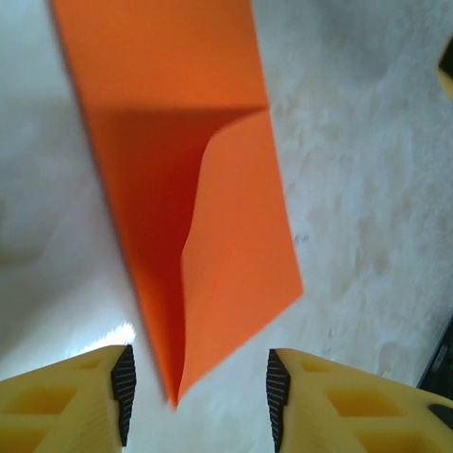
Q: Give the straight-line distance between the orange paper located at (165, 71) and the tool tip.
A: 4.0 inches
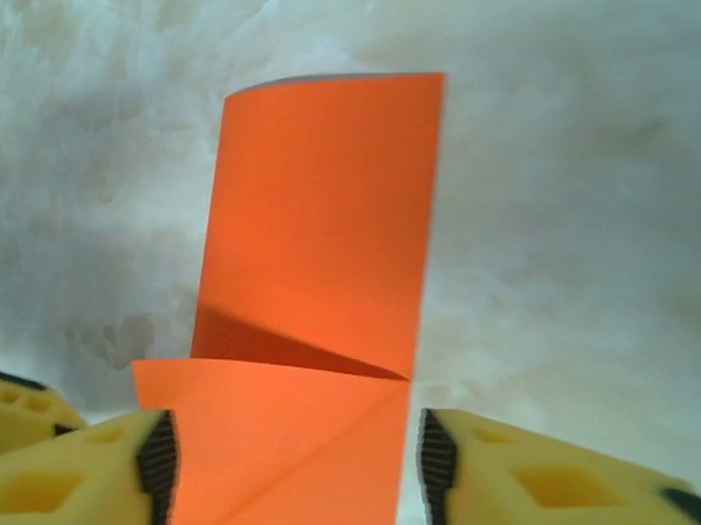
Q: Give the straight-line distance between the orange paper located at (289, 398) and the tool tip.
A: 3.9 inches
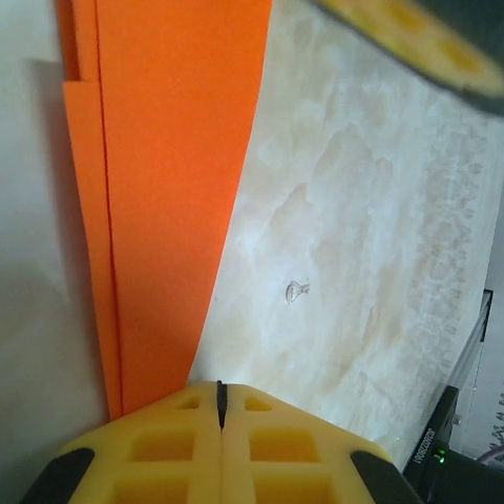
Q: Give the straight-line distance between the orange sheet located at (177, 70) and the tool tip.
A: 2.8 inches
